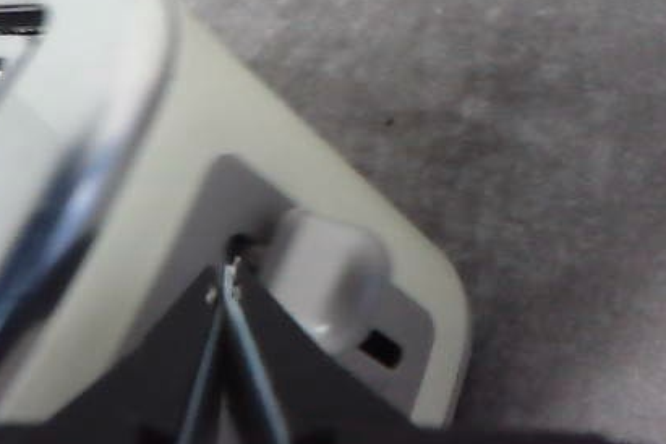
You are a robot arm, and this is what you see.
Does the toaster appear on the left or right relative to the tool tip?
Measured against the claw, the toaster lies left.
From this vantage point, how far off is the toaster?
The toaster lies at roughly 6.3 in from the camera.
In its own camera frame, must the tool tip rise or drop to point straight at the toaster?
To be aimed dead at the toaster, I should move in my camera view up.
